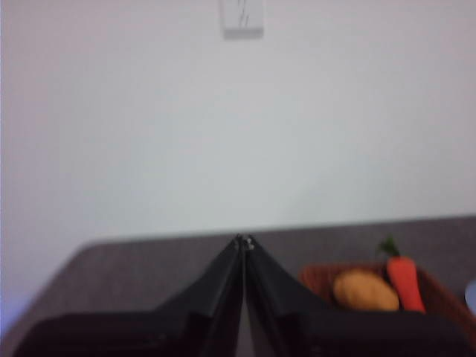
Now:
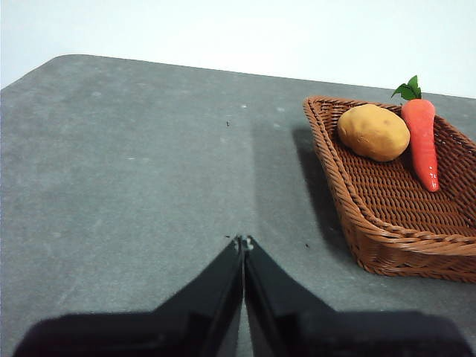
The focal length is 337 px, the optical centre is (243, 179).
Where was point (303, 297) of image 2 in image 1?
on the gripper
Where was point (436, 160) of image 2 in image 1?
hidden
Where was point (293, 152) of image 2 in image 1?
hidden
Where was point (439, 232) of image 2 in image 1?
out of view
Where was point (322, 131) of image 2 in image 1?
hidden
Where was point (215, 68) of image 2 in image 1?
[219, 229]
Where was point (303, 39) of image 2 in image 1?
[291, 194]
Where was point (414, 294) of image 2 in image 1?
out of view
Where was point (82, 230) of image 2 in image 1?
out of view
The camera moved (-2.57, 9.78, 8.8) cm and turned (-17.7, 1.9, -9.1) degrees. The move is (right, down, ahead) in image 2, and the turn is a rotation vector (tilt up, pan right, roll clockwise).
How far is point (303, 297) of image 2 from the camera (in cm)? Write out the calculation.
Same point in image 1: it moves with the camera, so can't triangulate
Estimated depth ≈ 8.4 cm
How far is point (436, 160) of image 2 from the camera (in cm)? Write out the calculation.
Same point in image 1: hidden, so can't triangulate
Estimated depth ≈ 40.6 cm
